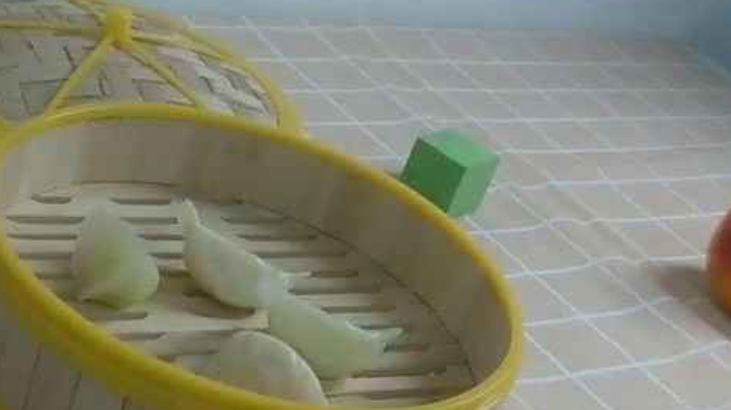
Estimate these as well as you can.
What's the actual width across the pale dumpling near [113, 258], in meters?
0.034 meters
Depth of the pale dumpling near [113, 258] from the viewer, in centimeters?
54.8 centimeters
